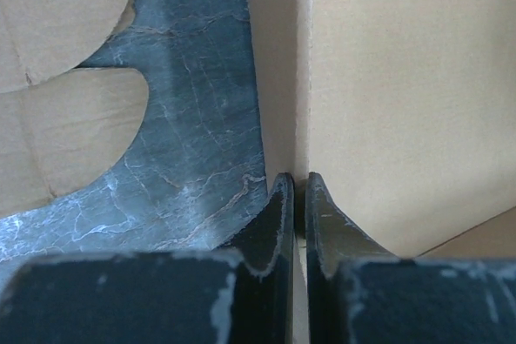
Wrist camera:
Query: Keeping the cardboard located at [27, 143] where it is, which way must the box located at [437, 30] be moved to reach it, right or left? Format: JSON
Result: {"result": "left"}
Query: Which is true of the cardboard located at [27, 143] compared with the box located at [437, 30]: it is farther from the camera, or it is closer to the camera? Format: JSON
Result: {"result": "closer"}
Query: Tell me if the cardboard located at [27, 143] is up or down from the box located at [437, 30] in this photo. Format: JSON
Result: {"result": "down"}
